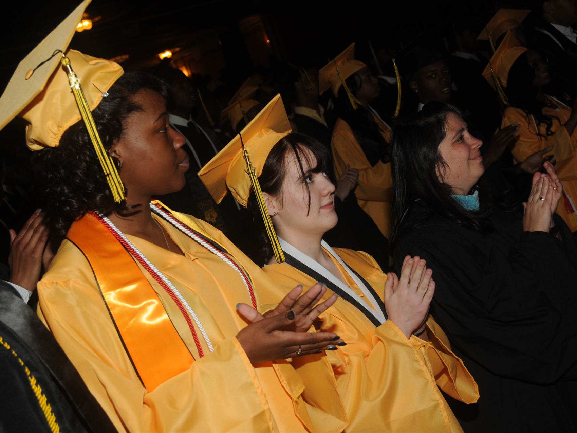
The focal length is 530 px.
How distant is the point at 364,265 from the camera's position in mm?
2334

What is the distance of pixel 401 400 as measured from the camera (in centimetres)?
166

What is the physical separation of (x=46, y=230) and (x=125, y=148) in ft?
1.65

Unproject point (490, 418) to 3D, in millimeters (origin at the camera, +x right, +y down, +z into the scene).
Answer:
(779, 779, 2059)

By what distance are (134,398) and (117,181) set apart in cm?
61

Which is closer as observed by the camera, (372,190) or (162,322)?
(162,322)

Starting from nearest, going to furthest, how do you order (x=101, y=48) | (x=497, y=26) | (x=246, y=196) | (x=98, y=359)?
1. (x=98, y=359)
2. (x=246, y=196)
3. (x=497, y=26)
4. (x=101, y=48)

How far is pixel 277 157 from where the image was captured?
2.09 m

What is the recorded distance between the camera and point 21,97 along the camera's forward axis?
4.55 ft

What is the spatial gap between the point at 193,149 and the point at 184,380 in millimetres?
2791

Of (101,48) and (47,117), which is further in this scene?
(101,48)

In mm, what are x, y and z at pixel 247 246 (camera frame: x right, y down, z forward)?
(-225, 163, 2887)

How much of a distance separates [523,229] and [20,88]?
2.10m

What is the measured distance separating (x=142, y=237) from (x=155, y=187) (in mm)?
164

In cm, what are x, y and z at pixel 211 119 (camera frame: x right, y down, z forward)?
(-88, -112, 608)

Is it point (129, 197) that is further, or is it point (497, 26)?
point (497, 26)

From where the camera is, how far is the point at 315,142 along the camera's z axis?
2184 mm

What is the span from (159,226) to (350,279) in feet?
2.62

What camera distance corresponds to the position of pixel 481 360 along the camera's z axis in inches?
81.1

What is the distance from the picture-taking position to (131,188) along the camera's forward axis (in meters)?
1.65

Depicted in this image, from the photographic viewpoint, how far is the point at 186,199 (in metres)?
3.39

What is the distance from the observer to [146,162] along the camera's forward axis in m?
1.62

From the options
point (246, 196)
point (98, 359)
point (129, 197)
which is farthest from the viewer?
point (246, 196)
